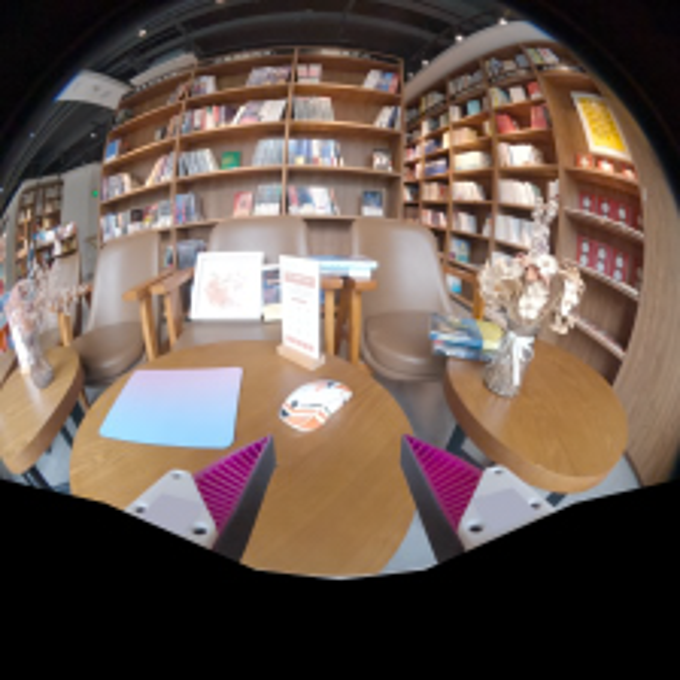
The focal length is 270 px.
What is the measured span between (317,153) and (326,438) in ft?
6.13

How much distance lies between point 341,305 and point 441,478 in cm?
109.0

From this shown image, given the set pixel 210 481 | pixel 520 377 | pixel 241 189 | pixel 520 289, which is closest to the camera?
pixel 210 481

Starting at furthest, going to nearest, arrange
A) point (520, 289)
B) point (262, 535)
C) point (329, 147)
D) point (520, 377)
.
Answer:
point (329, 147) > point (520, 377) > point (520, 289) > point (262, 535)

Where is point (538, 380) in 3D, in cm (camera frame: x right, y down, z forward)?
(47.8, 10.2, 50.0)

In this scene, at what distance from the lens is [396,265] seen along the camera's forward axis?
113.0 cm

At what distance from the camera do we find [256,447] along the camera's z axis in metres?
0.13

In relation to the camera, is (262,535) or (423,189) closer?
(262,535)

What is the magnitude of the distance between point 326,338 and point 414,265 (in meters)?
0.56

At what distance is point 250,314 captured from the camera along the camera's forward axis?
3.196 ft

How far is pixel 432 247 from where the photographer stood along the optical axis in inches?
45.90

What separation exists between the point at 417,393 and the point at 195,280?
1.18 m

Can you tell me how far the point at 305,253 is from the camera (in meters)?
1.07

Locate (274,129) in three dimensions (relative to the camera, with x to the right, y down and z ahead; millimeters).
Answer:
(-482, -1547, 1448)

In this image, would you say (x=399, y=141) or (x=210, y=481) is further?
(x=399, y=141)

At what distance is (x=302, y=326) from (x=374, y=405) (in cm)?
20.8

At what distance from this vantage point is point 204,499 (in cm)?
8.0

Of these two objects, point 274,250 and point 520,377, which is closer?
point 520,377

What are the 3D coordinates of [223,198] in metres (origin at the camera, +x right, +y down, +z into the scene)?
(-0.950, -1.138, 1.791)

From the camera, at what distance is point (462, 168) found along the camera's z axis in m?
2.20

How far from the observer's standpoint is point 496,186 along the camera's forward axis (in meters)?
1.78

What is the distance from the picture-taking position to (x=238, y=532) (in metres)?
0.08

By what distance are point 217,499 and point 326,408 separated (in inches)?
12.35
